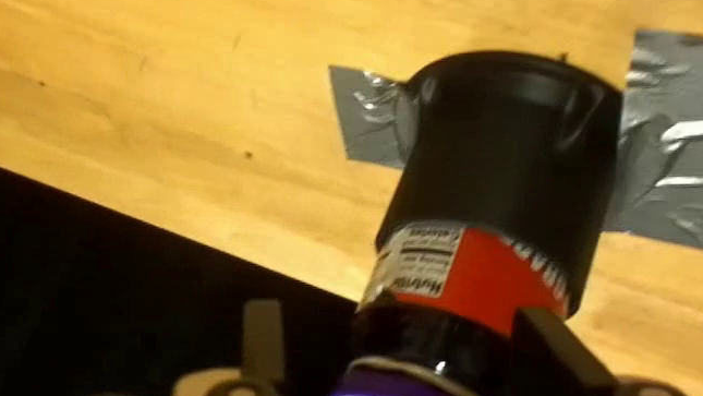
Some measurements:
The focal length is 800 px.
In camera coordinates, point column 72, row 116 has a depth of 48.0 cm.
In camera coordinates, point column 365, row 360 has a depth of 27.4 cm.
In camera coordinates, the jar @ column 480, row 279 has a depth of 27.4 cm.
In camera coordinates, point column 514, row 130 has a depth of 30.1 cm.
